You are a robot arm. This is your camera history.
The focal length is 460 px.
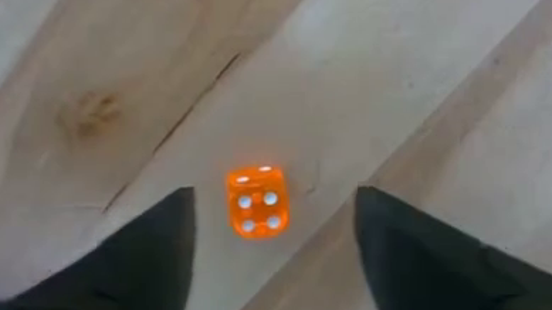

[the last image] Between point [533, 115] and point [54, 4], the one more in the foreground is point [54, 4].
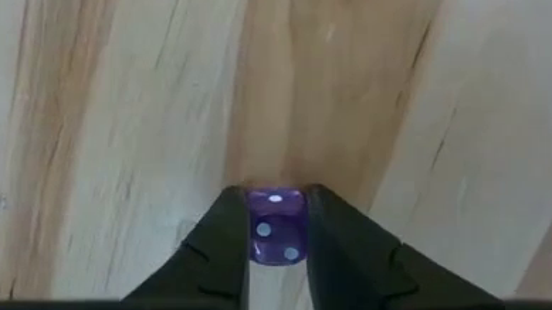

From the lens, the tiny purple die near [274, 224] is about 10.5 cm away.
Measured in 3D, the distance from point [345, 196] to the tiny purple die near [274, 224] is 2.0 cm.
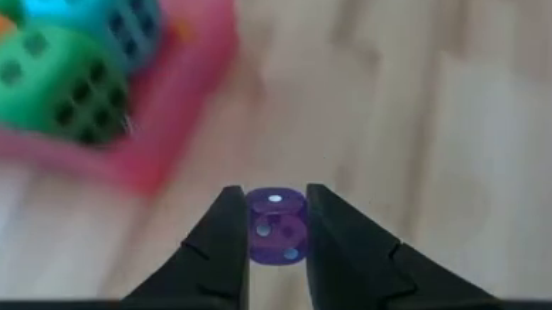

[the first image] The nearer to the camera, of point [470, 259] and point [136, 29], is point [470, 259].
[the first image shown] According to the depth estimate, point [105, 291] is 6.0 cm from the camera.
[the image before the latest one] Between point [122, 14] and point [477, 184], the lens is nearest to point [122, 14].
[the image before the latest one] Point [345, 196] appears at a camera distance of 11.4 cm.
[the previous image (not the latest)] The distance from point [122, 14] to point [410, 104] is 6.7 cm.
